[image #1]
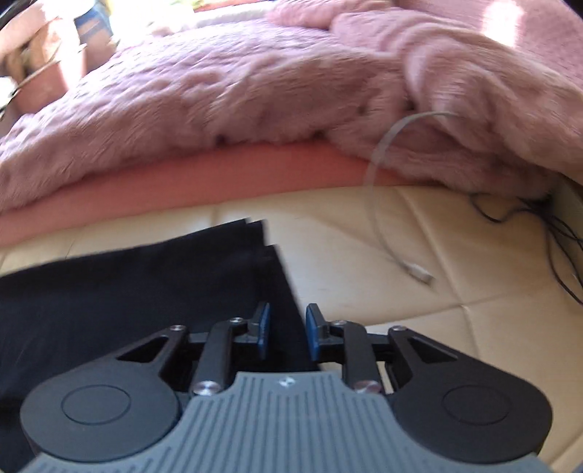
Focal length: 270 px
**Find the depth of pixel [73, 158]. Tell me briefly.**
Roughly 27.9 cm.

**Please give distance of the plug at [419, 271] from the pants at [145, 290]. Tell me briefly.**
The distance is about 21.4 cm.

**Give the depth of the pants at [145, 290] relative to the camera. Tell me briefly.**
It's about 18.0 cm away.

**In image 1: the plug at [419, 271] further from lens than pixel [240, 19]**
No.

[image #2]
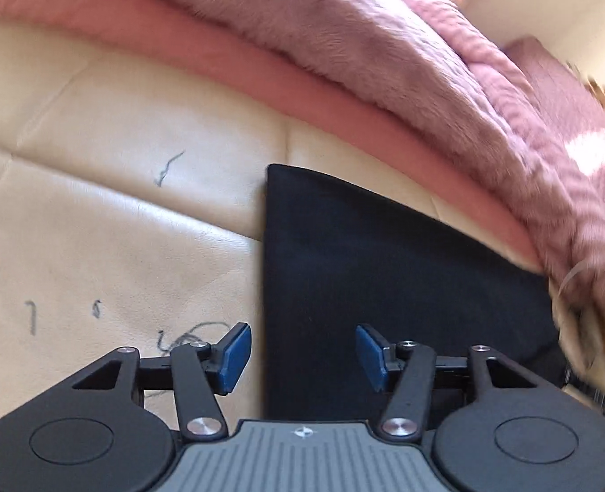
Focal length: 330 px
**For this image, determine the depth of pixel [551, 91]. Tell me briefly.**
It's roughly 143.0 cm from the lens.

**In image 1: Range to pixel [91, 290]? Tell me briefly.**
Around 18.1 cm.

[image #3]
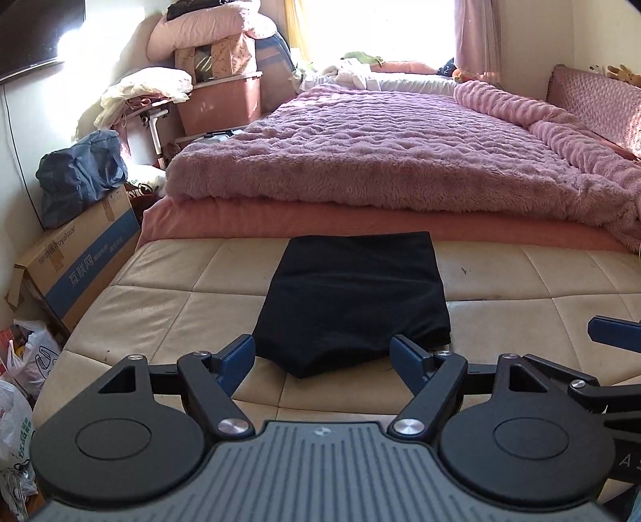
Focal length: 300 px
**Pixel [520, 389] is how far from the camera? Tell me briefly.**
7.5 cm, roughly.

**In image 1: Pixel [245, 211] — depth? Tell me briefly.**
Its depth is about 26.5 cm.

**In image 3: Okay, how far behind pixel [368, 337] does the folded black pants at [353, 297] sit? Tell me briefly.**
Estimated 5.3 cm.

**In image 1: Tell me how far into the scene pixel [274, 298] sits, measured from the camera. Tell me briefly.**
About 16.7 cm.

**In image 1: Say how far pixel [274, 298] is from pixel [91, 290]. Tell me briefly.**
That's roughly 15.7 cm.

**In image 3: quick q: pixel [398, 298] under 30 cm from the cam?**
No.

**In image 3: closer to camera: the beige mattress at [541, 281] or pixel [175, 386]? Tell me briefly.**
That would be pixel [175, 386].

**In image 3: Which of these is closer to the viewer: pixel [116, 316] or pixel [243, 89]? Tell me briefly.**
Closer: pixel [116, 316]

